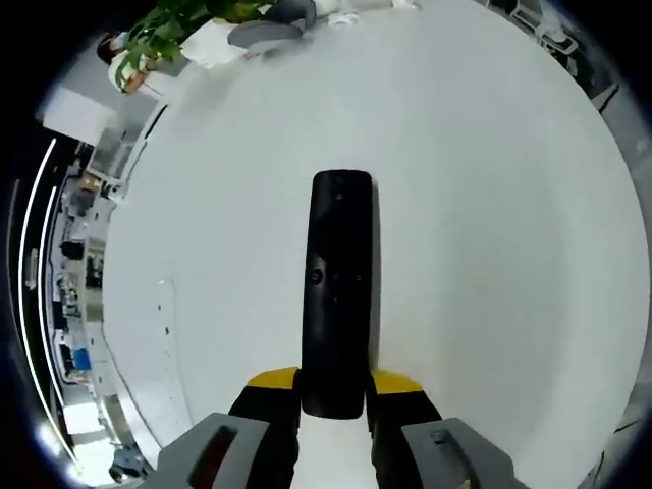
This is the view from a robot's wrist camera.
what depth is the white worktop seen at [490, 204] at around 10.9 centimeters
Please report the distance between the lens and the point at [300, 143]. around 15.7 centimeters
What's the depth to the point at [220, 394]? around 15.7 centimeters
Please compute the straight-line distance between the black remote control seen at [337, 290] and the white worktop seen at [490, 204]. around 11.0 centimeters
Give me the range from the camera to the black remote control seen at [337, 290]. around 11.1 centimeters
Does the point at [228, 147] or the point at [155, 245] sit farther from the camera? the point at [155, 245]
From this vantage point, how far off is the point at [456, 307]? around 11.1 centimeters
